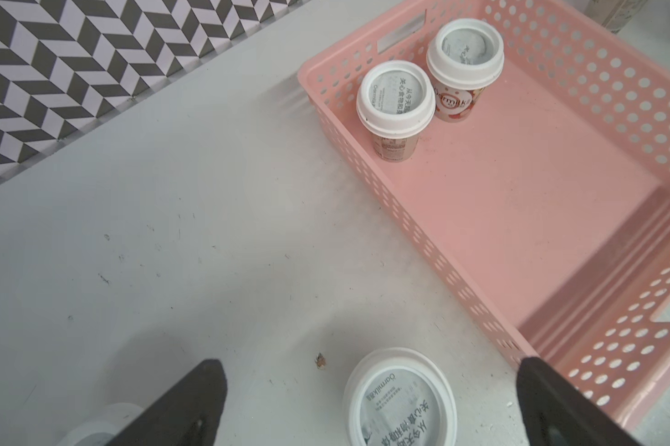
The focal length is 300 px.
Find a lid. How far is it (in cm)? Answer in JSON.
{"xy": [397, 96], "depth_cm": 28.2}
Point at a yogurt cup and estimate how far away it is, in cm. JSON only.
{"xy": [464, 54], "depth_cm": 30.4}
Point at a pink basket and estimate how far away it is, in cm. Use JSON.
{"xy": [576, 205], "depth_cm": 30.5}
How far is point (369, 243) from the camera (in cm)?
30.3
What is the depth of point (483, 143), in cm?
33.9
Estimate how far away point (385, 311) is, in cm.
27.9
